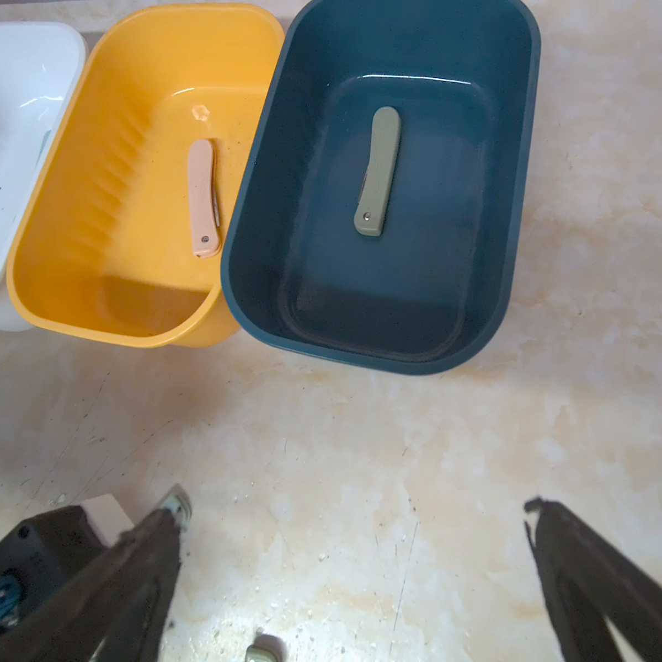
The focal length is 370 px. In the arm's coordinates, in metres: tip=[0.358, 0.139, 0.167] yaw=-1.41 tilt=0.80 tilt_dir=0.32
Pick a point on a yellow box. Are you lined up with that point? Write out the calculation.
Yellow box: at (108, 279)
Spot straight below the gripper: (389, 493)
Error right in the picture ~ -0.230 m
Error up in the picture ~ 0.153 m
Picture right, in the arm's axes = (cos(yaw), sin(yaw)) = (cos(-1.41), sin(-1.41)) = (0.160, -0.987)
Picture up, in the arm's axes = (-sin(yaw), cos(yaw)) = (0.987, 0.160)
Move = error right * picture right + error up * picture up = -0.230 * (0.160, -0.987) + 0.153 * (0.987, 0.160) = (0.114, 0.251) m
Target = tip + move = (0.358, 0.139) + (0.114, 0.251) = (0.472, 0.390) m
Length of the move = sqrt(0.114**2 + 0.251**2) = 0.276 m
Lined up (within 0.02 m)? 0.276 >= 0.02, so no
